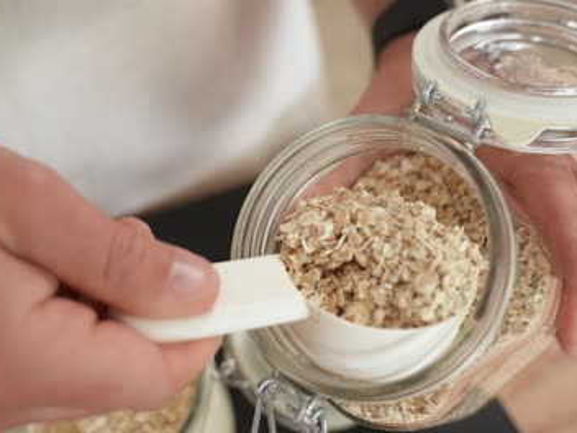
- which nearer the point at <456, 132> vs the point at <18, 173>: the point at <18, 173>
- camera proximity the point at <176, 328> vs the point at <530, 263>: the point at <176, 328>
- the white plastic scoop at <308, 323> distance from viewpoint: 0.37 meters
